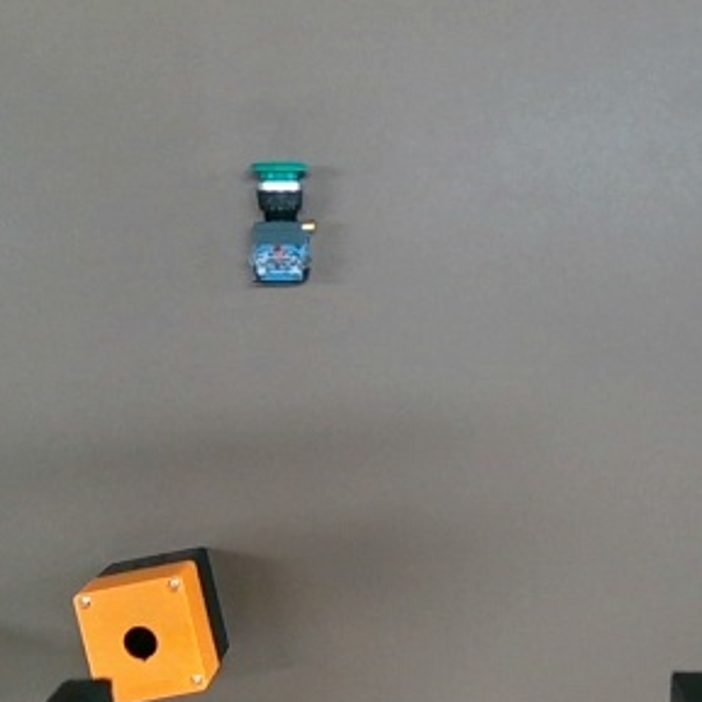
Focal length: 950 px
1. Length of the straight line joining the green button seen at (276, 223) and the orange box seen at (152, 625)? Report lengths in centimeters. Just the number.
27.0
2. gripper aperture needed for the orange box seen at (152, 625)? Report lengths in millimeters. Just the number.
85
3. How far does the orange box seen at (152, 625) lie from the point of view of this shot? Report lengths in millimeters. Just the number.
600
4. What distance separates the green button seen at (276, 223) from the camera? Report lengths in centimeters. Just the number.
61.6
